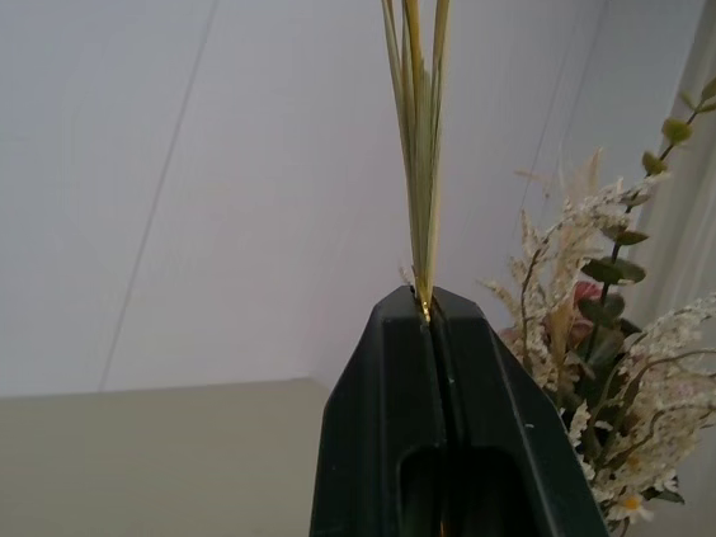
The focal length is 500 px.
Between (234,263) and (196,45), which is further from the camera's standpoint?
(234,263)

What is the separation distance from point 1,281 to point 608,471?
55.6 centimetres

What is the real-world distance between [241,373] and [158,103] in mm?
421

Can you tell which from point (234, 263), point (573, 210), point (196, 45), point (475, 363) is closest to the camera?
point (475, 363)

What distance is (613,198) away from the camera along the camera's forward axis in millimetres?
190

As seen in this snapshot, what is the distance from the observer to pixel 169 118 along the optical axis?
59.0 cm

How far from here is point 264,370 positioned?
834 mm

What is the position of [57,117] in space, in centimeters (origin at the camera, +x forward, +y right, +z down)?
(50.4, -30.1, -15.2)

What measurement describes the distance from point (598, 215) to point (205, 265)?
1.898 feet

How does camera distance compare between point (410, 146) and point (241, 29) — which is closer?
point (410, 146)

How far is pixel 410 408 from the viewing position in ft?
0.206

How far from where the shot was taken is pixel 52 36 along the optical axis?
0.481 meters

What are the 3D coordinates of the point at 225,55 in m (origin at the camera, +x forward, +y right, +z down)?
(0.617, -0.163, -0.263)

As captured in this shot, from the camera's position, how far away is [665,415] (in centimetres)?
20.6

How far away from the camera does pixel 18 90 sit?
474mm

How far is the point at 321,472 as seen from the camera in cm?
6.2

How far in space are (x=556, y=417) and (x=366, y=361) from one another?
2.7 cm

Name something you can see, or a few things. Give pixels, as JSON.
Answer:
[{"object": "stalks", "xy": [418, 126]}]
